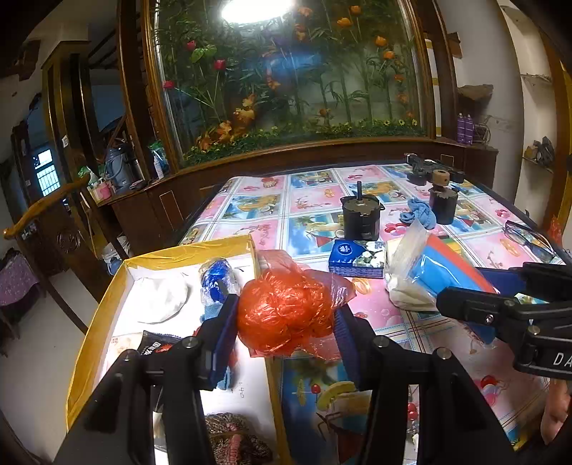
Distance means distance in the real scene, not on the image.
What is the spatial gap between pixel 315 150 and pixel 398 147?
0.555m

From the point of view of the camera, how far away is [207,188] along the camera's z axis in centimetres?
140.2

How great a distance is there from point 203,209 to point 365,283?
0.437 m

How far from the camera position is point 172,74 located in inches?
40.40

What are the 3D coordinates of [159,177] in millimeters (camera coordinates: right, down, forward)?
(-900, -451, 1340)

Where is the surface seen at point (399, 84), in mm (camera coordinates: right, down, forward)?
(774, -1059, 1061)

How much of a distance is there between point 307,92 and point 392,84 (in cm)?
59.3

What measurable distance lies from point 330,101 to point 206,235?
1246mm

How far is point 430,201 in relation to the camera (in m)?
0.341

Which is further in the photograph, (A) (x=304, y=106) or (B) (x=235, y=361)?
(A) (x=304, y=106)

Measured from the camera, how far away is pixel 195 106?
3.831ft

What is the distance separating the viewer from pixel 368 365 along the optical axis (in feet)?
0.219

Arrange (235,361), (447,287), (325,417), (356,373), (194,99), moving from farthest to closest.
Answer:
1. (194,99)
2. (235,361)
3. (325,417)
4. (447,287)
5. (356,373)

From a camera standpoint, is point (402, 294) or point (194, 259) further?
point (194, 259)

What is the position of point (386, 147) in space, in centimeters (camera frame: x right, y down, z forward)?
(64.5, -60.1, 120.9)

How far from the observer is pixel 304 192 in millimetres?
543

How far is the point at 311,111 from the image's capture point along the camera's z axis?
121.6 centimetres

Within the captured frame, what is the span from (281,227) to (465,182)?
551 mm

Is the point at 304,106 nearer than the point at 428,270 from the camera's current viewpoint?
No

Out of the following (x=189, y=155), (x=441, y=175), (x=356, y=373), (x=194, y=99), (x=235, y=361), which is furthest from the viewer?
(x=189, y=155)

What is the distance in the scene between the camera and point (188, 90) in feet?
3.606

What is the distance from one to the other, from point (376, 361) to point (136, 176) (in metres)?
1.825

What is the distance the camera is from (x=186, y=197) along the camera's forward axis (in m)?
1.435
